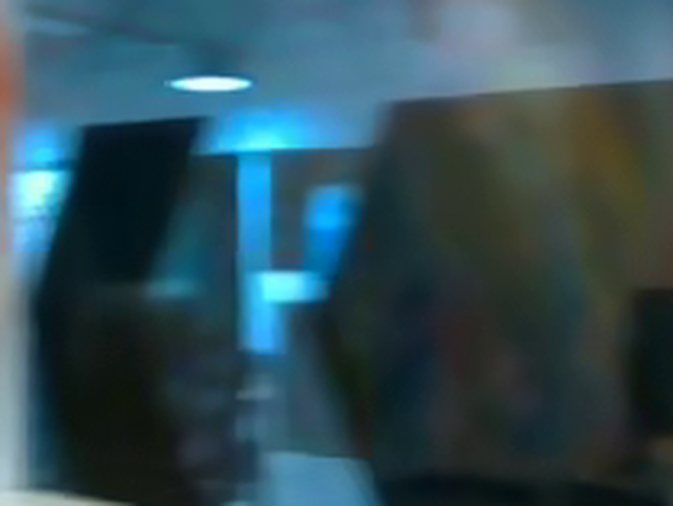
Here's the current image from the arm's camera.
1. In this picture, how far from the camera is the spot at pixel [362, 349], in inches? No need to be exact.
I'd estimate 41 in.
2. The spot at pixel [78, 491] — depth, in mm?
1170 mm.
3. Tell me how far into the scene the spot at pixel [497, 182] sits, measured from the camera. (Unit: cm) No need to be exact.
It's roughly 100 cm from the lens.
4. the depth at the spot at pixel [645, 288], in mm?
Looks like 924 mm.
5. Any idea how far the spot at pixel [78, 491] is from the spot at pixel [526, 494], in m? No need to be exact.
Looks like 0.51 m.
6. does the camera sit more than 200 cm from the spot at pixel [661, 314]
no
